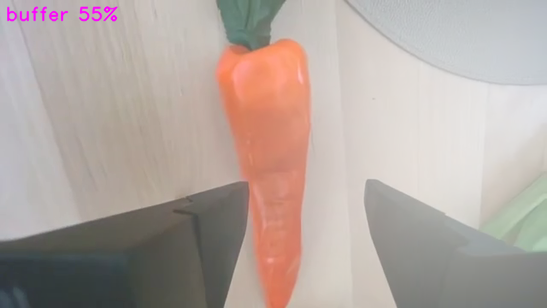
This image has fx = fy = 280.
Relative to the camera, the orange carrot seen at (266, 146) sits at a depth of five inches.
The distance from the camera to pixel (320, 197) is six inches.
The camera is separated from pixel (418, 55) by six inches.
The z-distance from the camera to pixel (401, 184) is seven inches.
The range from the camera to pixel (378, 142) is six inches.
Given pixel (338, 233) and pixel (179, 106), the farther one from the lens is pixel (338, 233).
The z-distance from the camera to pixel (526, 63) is seven inches.
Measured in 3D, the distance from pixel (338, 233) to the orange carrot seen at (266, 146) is three inches.
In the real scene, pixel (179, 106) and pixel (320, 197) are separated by three inches, point to point.
